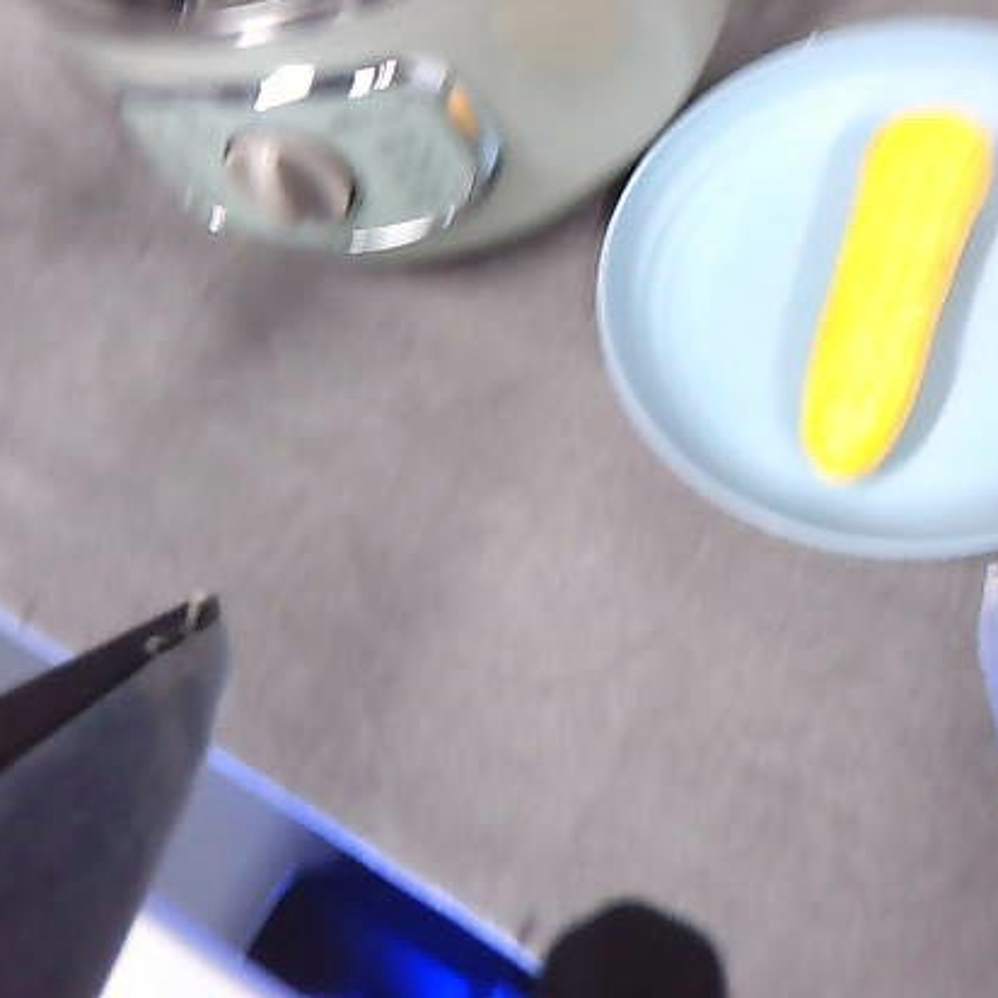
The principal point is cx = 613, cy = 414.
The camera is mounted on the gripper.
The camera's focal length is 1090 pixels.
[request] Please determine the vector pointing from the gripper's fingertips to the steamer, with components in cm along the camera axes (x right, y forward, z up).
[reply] (-6.8, 18.3, 13.0)
